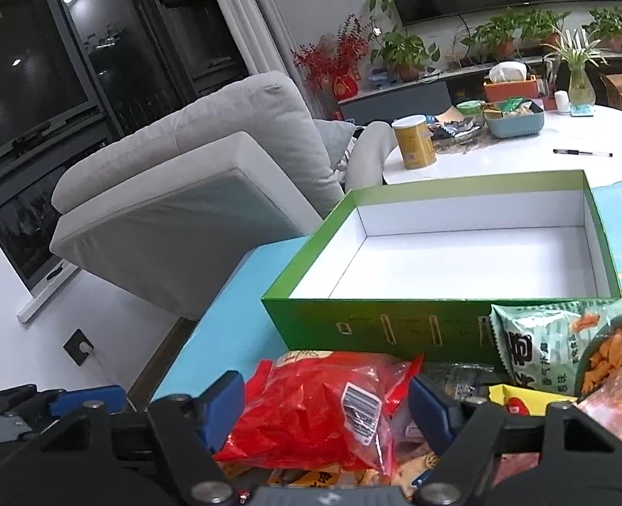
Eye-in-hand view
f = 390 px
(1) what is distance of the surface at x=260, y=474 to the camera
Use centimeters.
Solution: 24.2 cm.
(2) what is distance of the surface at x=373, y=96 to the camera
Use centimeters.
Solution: 219.5 cm.
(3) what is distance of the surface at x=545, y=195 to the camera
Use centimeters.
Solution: 34.9 cm.
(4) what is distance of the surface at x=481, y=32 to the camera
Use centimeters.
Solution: 186.5 cm.
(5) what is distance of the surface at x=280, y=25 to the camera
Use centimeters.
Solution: 216.9 cm.
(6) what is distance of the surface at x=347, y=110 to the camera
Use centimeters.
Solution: 228.9 cm.
